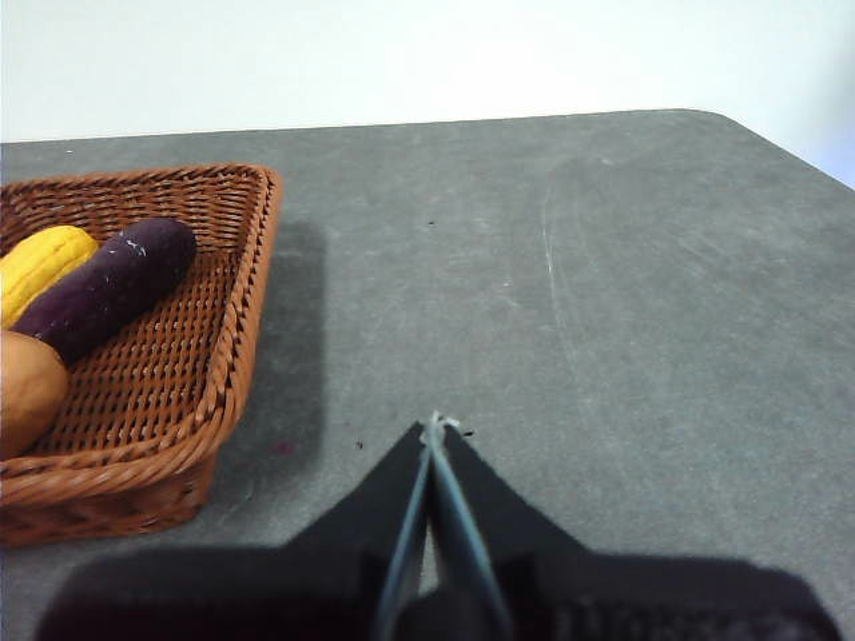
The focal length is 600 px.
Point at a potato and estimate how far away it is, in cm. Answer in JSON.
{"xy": [34, 377], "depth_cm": 24.2}
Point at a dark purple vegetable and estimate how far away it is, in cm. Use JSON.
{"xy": [143, 261], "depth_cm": 34.1}
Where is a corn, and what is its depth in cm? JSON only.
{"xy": [51, 253], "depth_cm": 34.3}
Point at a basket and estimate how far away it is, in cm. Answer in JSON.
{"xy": [123, 466], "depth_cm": 19.1}
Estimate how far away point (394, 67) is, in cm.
67.1
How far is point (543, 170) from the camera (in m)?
0.579
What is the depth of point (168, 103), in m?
0.668
